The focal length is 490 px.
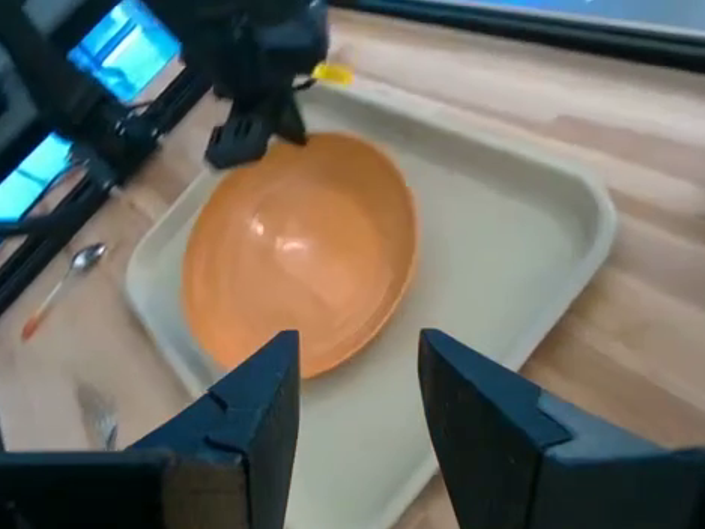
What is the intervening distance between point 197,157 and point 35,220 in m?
0.266

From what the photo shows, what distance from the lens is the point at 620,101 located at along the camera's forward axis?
438 millimetres

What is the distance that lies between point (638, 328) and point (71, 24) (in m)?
1.042

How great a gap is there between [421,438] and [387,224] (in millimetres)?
196

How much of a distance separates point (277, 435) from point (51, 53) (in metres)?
0.688

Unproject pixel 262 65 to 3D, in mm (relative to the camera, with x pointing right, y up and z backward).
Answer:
(-73, 159, -386)

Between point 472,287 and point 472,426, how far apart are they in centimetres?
33.7

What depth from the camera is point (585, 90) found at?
1.503 ft

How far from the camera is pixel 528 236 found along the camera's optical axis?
1.344 ft

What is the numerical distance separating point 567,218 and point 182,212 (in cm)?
44.4

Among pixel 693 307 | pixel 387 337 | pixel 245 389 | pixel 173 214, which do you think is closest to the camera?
pixel 245 389

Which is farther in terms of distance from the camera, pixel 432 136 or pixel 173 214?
pixel 173 214

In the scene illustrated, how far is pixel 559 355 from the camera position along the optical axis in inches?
13.99

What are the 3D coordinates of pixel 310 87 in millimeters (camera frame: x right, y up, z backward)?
(-54, 220, -606)

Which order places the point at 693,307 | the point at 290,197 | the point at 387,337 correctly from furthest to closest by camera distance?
the point at 290,197 → the point at 387,337 → the point at 693,307

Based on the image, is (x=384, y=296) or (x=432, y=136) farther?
(x=432, y=136)

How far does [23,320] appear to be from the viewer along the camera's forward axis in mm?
668

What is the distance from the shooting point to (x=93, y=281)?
0.641 m

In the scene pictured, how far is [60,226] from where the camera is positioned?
711 mm

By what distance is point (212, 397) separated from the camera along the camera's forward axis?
0.070 meters

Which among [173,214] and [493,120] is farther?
[173,214]

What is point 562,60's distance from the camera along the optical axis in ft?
1.595

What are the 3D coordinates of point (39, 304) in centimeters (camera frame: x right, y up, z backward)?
(-45.5, -5.8, -67.3)
